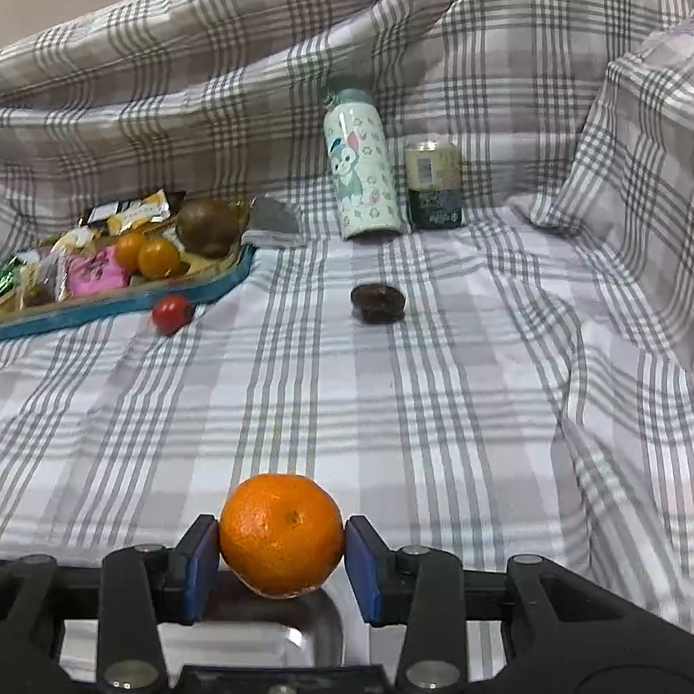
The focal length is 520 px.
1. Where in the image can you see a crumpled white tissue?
This image doesn't seem to have a crumpled white tissue in it.
2. is there a can here
Yes
3. Point to a tomato.
171,313
4. Locate the plaid-sheeted bed and estimate the distance from the camera (inches).
341,405, 13.1 inches
